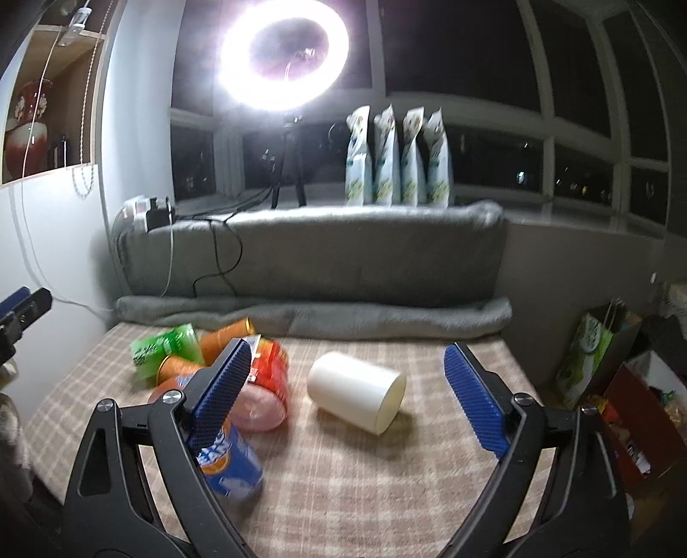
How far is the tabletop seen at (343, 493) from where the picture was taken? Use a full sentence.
In camera coordinates, the tabletop seen at (343, 493) has a depth of 179 mm.
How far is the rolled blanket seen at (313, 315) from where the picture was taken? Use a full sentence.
In camera coordinates, the rolled blanket seen at (313, 315) has a depth of 423 mm.
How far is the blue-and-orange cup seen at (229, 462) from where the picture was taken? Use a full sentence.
In camera coordinates, the blue-and-orange cup seen at (229, 462) has a depth of 146 mm.
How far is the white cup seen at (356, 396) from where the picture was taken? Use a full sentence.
In camera coordinates, the white cup seen at (356, 396) has a depth of 235 mm.
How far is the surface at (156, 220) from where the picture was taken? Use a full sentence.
In camera coordinates, the surface at (156, 220) has a depth of 446 mm.
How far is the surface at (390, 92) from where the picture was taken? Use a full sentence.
In camera coordinates, the surface at (390, 92) has a depth of 954 mm.
